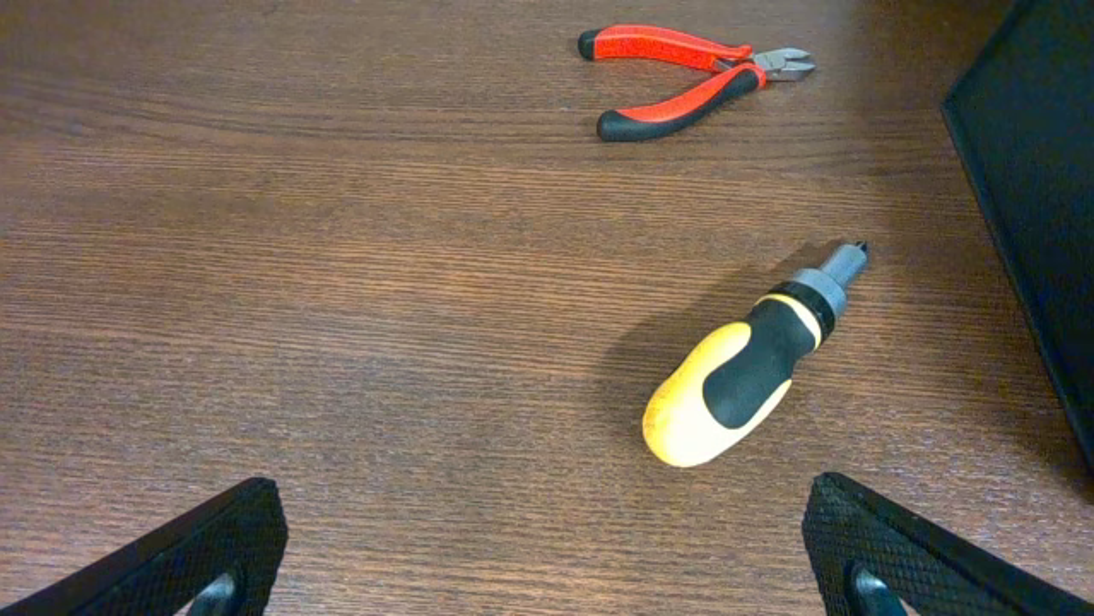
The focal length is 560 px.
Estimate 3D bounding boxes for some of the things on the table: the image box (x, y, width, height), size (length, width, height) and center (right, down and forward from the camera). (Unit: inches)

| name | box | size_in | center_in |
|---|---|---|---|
| yellow and black screwdriver | [643, 241, 224, 226] | [4.5, 1.1, 1.2] | [3.0, 0.4, 7.3] |

